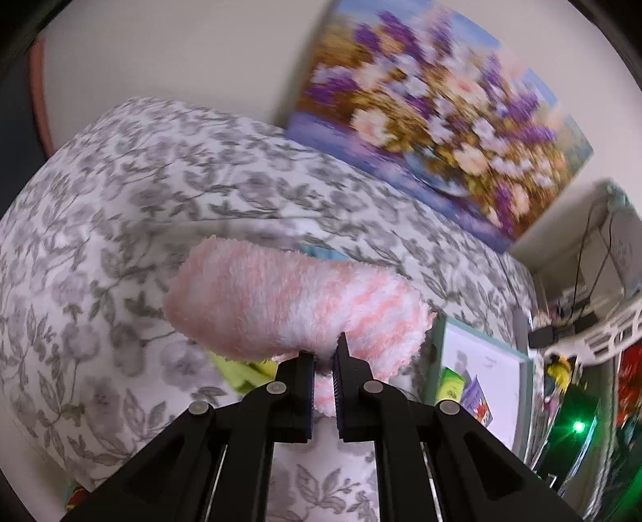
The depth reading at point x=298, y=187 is 402 millimeters.
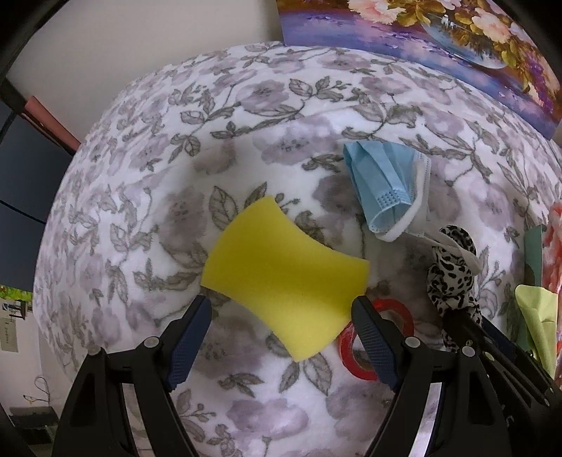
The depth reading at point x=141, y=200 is 209 millimeters.
